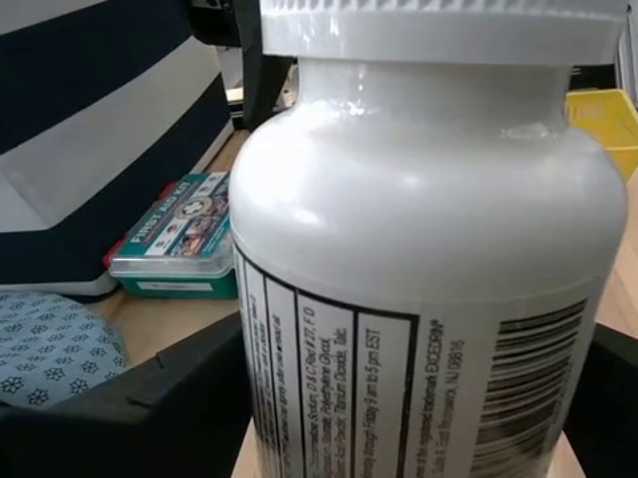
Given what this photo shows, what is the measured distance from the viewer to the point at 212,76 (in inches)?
22.47

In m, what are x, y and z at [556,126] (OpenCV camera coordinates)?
(0.034, -0.016, 0.058)

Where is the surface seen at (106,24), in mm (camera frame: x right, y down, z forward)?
(-177, -180, 381)

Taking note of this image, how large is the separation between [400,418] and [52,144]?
14.43 inches

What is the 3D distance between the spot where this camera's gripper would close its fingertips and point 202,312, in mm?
295

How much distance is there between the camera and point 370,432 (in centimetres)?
6.6

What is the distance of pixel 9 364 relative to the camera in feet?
0.849

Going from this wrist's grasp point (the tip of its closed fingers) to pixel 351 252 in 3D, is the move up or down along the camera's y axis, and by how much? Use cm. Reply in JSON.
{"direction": "up", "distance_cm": 1.8}

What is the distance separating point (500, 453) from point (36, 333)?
0.330 m

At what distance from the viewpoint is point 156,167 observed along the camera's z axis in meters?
0.464

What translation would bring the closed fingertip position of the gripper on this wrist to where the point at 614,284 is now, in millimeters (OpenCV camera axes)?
(189, 13, 177)

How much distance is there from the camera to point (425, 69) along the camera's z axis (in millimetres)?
53

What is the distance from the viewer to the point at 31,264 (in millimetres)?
398

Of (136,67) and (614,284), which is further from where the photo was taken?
(136,67)

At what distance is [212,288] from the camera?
36.8 cm

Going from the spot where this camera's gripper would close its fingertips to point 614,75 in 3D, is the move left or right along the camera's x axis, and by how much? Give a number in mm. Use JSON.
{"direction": "right", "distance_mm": 326}

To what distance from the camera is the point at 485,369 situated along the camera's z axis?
5.8 cm

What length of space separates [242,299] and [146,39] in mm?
435

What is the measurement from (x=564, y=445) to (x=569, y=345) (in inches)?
8.21

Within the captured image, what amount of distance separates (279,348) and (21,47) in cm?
34.9

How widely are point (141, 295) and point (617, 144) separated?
456 millimetres

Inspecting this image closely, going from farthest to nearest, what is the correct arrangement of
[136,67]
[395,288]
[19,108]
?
1. [136,67]
2. [19,108]
3. [395,288]

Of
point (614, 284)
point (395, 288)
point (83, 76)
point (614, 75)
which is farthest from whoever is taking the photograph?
point (614, 75)

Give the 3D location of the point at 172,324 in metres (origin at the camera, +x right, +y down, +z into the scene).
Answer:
(-0.121, 0.072, 0.373)

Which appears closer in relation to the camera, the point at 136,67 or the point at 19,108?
the point at 19,108

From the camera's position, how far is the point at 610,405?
0.072 m

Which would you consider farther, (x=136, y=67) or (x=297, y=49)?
(x=136, y=67)
